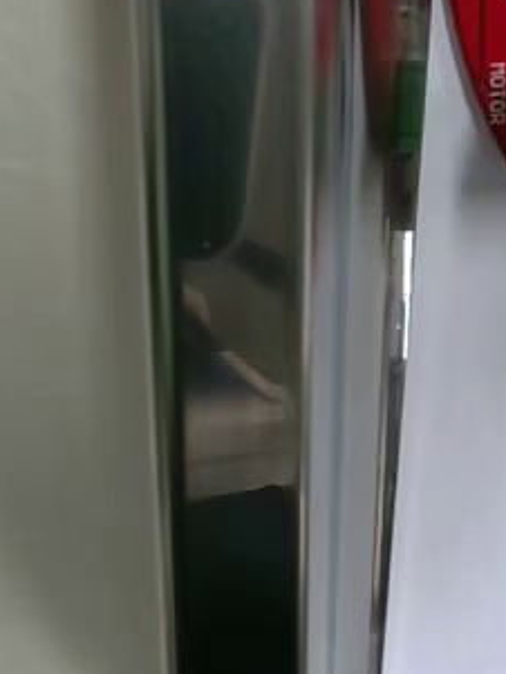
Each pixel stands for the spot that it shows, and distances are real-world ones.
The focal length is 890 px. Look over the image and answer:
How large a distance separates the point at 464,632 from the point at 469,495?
0.022m

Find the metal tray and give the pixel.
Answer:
(229,189)

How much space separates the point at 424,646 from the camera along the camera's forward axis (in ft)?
0.410

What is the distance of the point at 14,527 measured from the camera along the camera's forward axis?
10.6 cm

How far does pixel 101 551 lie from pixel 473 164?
0.212ft

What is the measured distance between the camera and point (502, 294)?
4.35 inches

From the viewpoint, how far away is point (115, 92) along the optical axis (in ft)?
0.300

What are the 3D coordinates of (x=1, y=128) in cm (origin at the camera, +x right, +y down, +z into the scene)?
(-2.6, -2.1, 9.2)

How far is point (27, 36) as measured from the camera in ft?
0.292

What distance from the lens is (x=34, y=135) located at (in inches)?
3.62

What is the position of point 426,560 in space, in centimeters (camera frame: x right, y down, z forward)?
(2.4, 3.1, 12.1)

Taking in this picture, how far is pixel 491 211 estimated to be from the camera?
107 mm

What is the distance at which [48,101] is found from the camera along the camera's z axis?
0.299 ft
